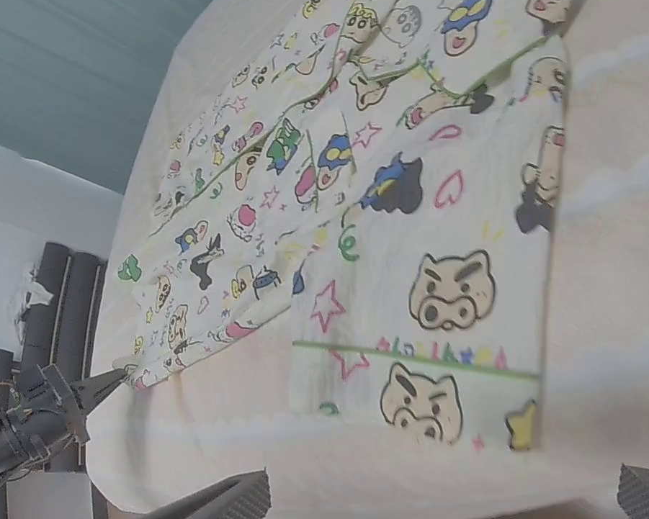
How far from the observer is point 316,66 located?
359mm

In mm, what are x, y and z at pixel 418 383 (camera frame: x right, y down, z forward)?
(46, 63, 179)

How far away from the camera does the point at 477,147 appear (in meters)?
0.184

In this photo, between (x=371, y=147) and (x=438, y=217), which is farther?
(x=371, y=147)

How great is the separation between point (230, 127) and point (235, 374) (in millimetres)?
323

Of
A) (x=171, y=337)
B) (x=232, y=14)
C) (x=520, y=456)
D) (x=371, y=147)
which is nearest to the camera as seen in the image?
(x=520, y=456)

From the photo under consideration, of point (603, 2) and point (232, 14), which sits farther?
point (232, 14)

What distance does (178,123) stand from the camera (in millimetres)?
753

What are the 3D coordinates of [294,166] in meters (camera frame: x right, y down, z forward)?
(-0.028, -0.081, 0.331)

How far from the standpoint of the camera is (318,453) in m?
0.221

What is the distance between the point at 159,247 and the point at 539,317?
0.459 metres

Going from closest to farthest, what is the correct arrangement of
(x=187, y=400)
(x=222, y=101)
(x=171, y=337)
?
(x=187, y=400)
(x=171, y=337)
(x=222, y=101)

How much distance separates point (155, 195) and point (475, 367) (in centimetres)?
66.9

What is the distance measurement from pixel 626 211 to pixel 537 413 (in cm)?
9.9

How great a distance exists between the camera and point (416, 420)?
6.89 inches

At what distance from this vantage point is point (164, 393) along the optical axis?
40.5 centimetres

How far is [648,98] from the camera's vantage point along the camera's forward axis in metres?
0.129

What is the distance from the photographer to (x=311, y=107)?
34.5 centimetres

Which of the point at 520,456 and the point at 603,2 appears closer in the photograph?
the point at 520,456

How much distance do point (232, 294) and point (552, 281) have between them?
26.0cm

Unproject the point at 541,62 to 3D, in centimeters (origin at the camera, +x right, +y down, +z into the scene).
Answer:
(11.7, -11.7, 17.6)

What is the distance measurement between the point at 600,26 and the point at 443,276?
17.9 cm

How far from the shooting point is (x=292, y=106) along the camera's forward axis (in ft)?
1.232
